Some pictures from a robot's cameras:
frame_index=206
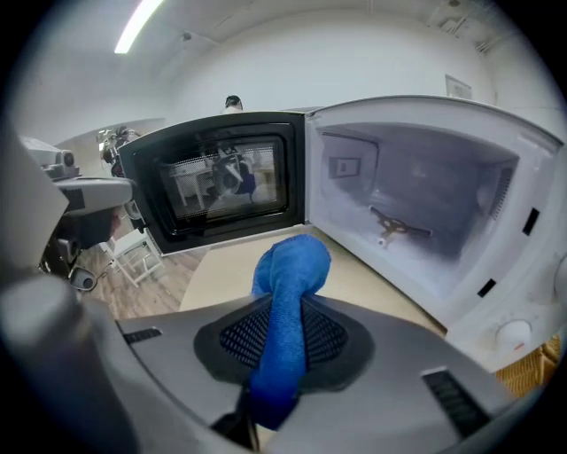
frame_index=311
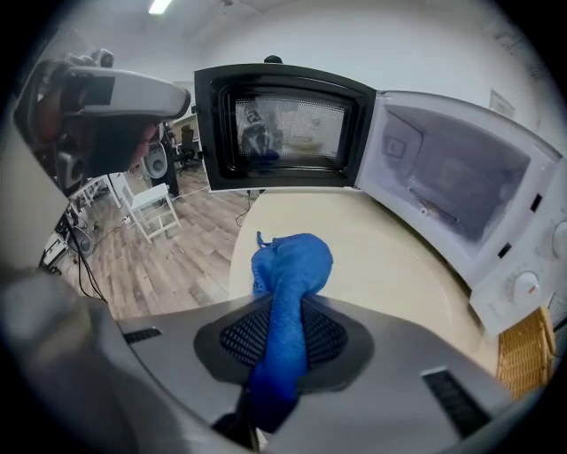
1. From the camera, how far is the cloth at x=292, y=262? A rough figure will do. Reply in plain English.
Measured from the camera, the cloth at x=292, y=262 is 4 inches away.
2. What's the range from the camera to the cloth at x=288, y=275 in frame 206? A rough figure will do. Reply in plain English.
The camera sees the cloth at x=288, y=275 in frame 206 at a depth of 4 inches.
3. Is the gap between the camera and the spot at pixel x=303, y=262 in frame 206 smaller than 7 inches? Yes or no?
yes
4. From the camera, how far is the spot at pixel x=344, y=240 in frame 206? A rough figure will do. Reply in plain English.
Along the camera's viewing axis, the spot at pixel x=344, y=240 in frame 206 is 9 inches out.
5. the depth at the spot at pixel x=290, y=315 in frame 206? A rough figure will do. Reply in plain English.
The spot at pixel x=290, y=315 in frame 206 lies at roughly 3 inches from the camera.
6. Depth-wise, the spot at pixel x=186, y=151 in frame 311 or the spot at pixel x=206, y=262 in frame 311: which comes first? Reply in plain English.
Depth-wise, of the spot at pixel x=186, y=151 in frame 311 and the spot at pixel x=206, y=262 in frame 311, the nearer is the spot at pixel x=206, y=262 in frame 311.
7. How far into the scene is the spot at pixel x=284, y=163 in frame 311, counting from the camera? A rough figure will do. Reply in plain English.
The picture puts the spot at pixel x=284, y=163 in frame 311 at a depth of 11 inches.
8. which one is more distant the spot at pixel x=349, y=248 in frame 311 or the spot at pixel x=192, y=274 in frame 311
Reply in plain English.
Ranking the spot at pixel x=349, y=248 in frame 311 and the spot at pixel x=192, y=274 in frame 311 by depth, the farther comes out as the spot at pixel x=192, y=274 in frame 311.
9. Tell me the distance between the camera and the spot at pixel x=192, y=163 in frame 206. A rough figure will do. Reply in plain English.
The spot at pixel x=192, y=163 in frame 206 has a depth from the camera of 8 inches.
